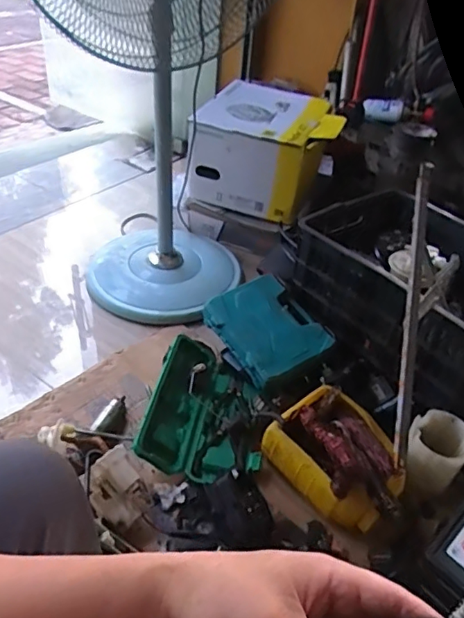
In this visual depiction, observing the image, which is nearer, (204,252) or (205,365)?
(205,365)

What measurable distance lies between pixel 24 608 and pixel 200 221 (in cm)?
128.1

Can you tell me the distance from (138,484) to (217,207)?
844mm

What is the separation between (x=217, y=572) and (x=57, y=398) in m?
0.82

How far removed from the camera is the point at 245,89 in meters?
1.53

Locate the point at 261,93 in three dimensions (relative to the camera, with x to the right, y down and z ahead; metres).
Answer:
(0.087, -0.645, 1.554)

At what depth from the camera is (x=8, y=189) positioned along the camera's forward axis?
1628 millimetres

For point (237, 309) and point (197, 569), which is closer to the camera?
point (197, 569)

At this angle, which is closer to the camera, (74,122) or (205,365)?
(205,365)

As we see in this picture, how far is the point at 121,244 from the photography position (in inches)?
55.50

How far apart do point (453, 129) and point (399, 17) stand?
15.42 inches

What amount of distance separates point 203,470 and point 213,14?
830 millimetres

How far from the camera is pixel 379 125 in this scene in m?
1.67

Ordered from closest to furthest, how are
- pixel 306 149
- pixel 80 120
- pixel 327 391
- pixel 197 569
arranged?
pixel 197 569, pixel 327 391, pixel 306 149, pixel 80 120

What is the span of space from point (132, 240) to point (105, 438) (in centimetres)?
67.8

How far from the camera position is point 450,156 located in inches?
67.85

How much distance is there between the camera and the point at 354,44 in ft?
5.57

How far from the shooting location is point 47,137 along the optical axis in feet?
8.11

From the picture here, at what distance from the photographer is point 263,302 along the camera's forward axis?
1122 millimetres

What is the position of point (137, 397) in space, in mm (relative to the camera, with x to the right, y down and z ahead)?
(-189, 177, 1043)

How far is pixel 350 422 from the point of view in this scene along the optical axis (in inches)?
35.54

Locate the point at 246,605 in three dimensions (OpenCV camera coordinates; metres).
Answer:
(0.007, 0.144, 0.253)

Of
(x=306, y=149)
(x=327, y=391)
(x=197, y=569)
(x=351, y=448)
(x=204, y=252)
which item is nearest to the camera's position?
(x=197, y=569)
